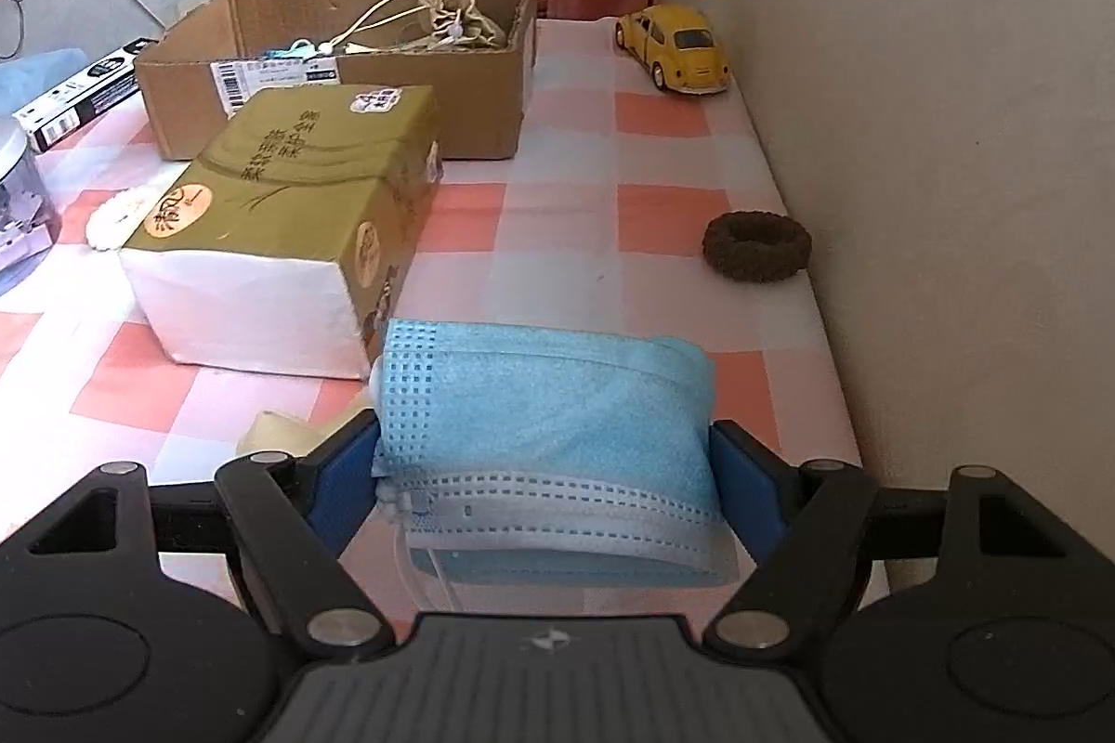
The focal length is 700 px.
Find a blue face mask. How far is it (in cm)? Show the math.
Pixel: (535, 453)
Endpoints: (377, 451), (706, 457)
Size in the image = √((706 - 377)² + (457 - 451)²) = 329 px
Actual size ≈ 6.0 cm
Depth = focal length · actual size / size in the image = 700 · 6.0 / 329 = 12.8 cm
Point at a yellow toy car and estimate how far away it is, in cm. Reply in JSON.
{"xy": [669, 39], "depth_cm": 42.5}
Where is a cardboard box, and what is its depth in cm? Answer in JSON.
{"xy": [272, 261], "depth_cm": 21.6}
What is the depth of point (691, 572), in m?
0.115
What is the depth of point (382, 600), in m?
0.176
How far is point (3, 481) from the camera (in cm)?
20.2
